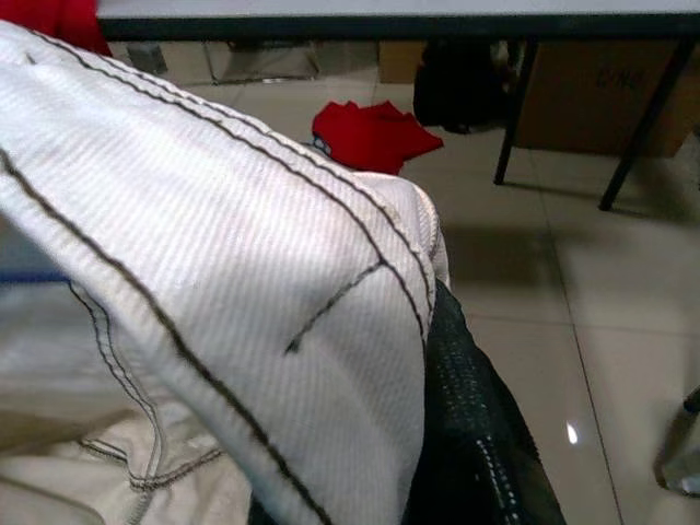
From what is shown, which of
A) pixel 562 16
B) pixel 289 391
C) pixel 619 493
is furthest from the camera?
pixel 619 493

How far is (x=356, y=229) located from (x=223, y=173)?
2.0 cm

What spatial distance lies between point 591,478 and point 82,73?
974 mm

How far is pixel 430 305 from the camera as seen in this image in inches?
2.67

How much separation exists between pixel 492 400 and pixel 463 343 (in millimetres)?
10

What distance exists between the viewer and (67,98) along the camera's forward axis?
64 mm

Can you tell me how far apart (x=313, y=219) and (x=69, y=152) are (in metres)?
0.03

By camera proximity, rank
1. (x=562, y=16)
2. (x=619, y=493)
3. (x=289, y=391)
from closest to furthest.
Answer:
(x=289, y=391), (x=562, y=16), (x=619, y=493)

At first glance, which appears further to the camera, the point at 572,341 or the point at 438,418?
the point at 572,341

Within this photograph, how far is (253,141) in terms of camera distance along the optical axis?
0.07 metres

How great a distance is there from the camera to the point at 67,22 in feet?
1.26

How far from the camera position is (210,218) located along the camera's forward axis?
0.188 ft

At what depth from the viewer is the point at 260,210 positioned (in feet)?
0.20

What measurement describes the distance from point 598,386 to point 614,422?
0.241 ft

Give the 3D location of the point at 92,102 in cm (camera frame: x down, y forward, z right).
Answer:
(-2.2, 6.5, -3.8)

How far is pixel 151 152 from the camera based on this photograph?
0.200ft

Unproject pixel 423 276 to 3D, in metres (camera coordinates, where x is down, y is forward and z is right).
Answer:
(0.004, 0.066, 0.011)

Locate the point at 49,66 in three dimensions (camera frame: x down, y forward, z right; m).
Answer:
(-0.030, 0.070, -0.048)

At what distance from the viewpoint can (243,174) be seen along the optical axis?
0.204 ft

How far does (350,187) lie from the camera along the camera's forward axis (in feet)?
0.22

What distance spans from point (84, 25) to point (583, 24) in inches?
16.85

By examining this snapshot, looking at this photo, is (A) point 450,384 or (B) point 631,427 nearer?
(A) point 450,384

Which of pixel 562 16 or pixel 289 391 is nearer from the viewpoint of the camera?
pixel 289 391
